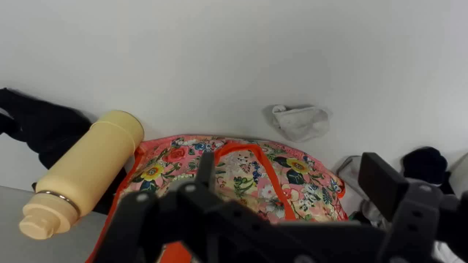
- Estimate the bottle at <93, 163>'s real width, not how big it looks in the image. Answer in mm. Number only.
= 90
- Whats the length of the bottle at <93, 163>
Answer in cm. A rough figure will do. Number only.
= 26
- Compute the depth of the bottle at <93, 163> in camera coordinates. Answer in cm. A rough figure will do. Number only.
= 44
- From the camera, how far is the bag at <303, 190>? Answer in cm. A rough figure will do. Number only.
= 43
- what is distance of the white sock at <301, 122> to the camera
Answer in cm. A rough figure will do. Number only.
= 47
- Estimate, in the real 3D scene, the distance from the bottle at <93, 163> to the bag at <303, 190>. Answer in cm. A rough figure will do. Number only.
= 35
